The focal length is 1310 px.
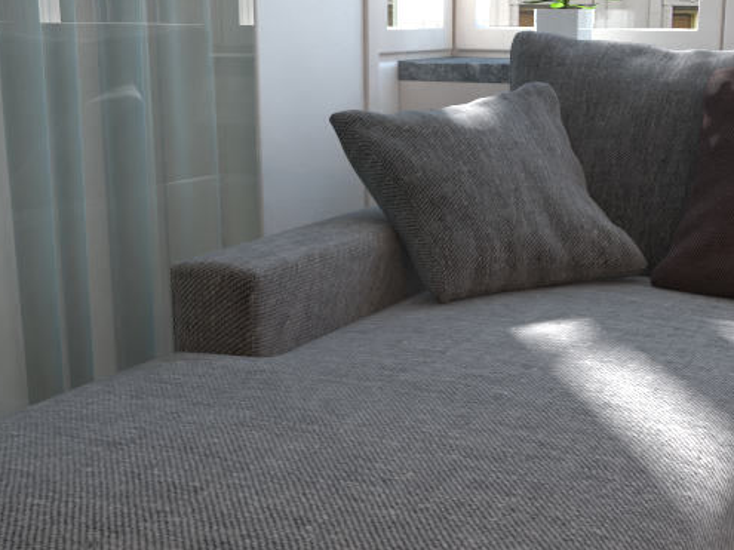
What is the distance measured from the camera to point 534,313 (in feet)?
7.07

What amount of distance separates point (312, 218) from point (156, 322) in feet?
1.90

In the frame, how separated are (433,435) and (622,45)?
1.37 m

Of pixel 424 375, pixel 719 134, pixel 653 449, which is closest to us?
pixel 653 449

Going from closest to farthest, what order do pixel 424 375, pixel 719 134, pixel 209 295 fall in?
pixel 424 375
pixel 209 295
pixel 719 134

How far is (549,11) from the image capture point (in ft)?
9.96

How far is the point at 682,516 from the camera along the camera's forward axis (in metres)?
1.32

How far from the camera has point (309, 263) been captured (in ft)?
6.88

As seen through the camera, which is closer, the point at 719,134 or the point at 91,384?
the point at 91,384

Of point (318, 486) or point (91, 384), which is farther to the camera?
point (91, 384)

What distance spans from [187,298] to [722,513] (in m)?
0.93

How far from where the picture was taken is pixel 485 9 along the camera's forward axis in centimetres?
4003

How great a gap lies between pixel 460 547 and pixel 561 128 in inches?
58.2

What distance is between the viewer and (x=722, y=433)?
1.58m

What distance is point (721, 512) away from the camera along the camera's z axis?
1374 mm

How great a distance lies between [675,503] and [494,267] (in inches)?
38.3

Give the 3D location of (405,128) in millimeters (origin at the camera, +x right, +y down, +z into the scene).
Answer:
(71, -263, 2393)

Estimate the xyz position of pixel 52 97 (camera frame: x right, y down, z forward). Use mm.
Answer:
(-482, -271, 2078)

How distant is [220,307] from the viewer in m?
1.98

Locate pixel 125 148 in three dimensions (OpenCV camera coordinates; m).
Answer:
(-0.40, -0.21, 2.25)

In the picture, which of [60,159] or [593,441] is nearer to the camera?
[593,441]

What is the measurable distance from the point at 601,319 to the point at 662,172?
494 millimetres

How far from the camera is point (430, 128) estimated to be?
2397 mm
